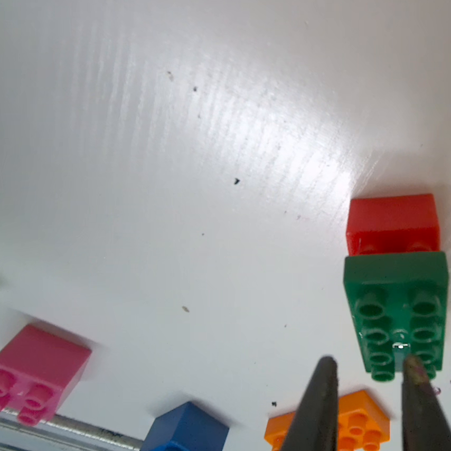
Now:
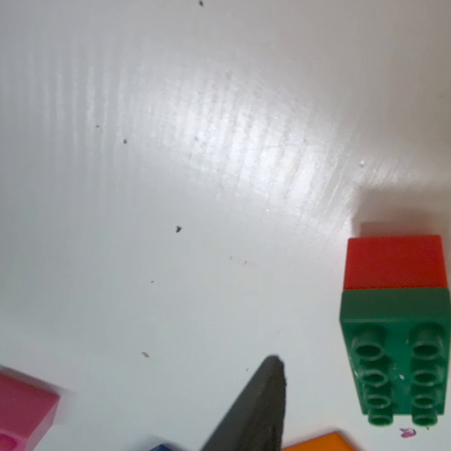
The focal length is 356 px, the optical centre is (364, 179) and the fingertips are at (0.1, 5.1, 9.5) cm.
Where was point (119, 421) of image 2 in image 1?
[148, 376]
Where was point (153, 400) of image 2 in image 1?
[185, 356]
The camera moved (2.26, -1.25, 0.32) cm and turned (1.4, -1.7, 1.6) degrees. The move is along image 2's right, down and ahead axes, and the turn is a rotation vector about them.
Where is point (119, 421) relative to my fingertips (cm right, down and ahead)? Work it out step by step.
Match in image 1: (148, 376)
Lens distortion: small
Corrected for the turn = (148, 376) rotated by (-1.4, 1.7, -1.6) degrees = (165, 390)
Shift in x = 165 - 119 = 46 px
Pixels from centre = 165 - 364 = -199 px
Depth = (focal length * move right - pixels from centre * move ahead) / shift = (356 * 2.26 - (-199) * 0.32) / 46 = (804.56 - (-63.68)) / 46 = 868.24 / 46 = 18.9 cm
Right of the camera: about -13.1 cm
Down from the camera: about 12.0 cm
Offset = (right, down, depth) - fingertips = (-13.1, 12.0, 18.9) - (0.1, 5.1, 9.5) = (-13.2, 6.9, 9.4) cm
Would the fingertips close on that exact spot? no
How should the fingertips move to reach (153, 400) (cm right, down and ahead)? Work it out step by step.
Match in image 1: (185, 356)
Lens distortion: small
Corrected for the turn = (185, 356) rotated by (-1.4, 1.7, -1.6) degrees = (201, 369)
Shift in x = 201 - 153 = 48 px
Pixels from centre = 201 - 364 = -163 px
Depth = (focal length * move right - pixels from centre * move ahead) / shift = (356 * 2.26 - (-163) * 0.32) / 48 = (804.56 - (-52.16)) / 48 = 856.72 / 48 = 17.8 cm
Right of the camera: about -10.5 cm
Down from the camera: about 10.3 cm
Offset = (right, down, depth) - fingertips = (-10.5, 10.3, 17.8) - (0.1, 5.1, 9.5) = (-10.6, 5.2, 8.3) cm
Would the fingertips close on that exact spot? no
